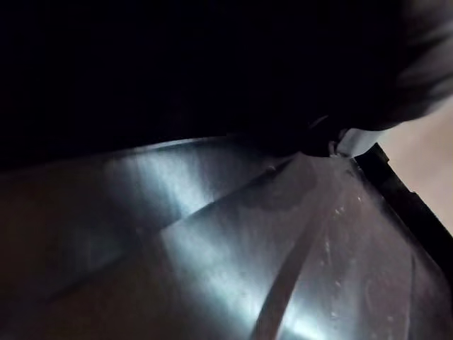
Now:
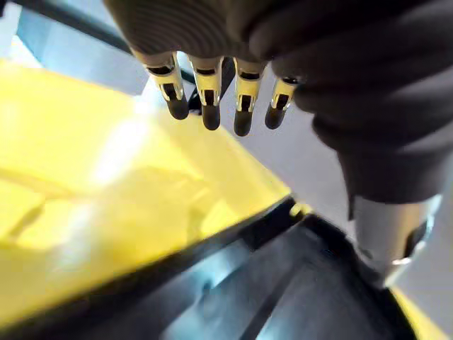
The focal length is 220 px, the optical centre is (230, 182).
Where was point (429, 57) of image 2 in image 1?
on the gripper
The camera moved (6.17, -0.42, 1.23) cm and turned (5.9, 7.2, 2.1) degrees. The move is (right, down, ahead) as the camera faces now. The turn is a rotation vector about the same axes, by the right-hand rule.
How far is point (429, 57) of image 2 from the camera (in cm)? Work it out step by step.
In image 1: it moves with the camera, so can't triangulate
Depth ≈ 4.1 cm
